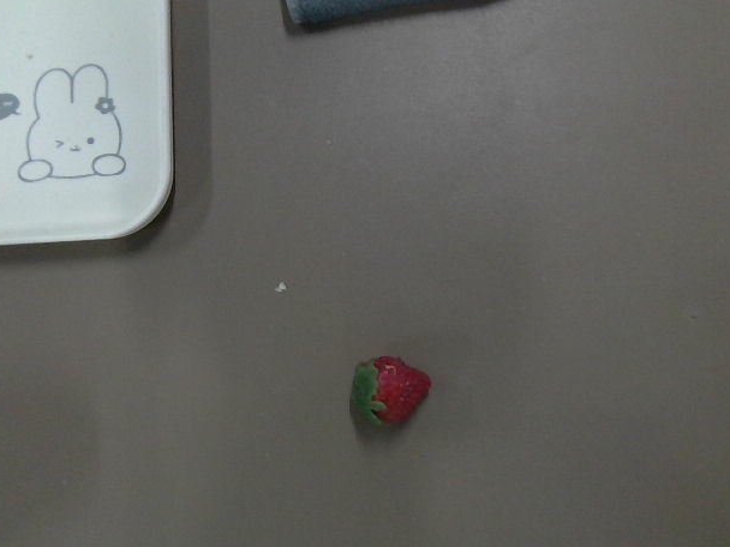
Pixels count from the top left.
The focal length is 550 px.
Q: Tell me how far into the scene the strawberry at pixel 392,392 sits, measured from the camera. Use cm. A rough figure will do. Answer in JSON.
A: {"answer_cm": 25}
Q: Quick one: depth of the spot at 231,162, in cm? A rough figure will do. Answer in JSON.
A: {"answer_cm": 29}
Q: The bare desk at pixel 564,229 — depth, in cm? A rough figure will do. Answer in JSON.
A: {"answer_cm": 28}
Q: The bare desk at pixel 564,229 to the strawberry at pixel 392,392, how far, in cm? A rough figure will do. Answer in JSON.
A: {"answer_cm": 12}
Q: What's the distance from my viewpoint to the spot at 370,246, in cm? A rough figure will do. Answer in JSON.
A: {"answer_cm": 28}
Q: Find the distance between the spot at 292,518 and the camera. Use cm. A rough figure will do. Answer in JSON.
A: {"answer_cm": 27}
